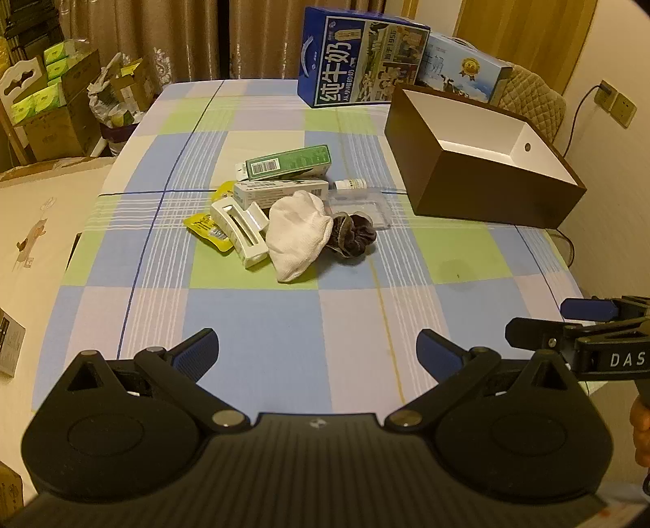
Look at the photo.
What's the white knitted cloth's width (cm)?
7.8 cm
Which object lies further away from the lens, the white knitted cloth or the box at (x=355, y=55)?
the box
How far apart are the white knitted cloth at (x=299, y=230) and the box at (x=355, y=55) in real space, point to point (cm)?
46.5 cm
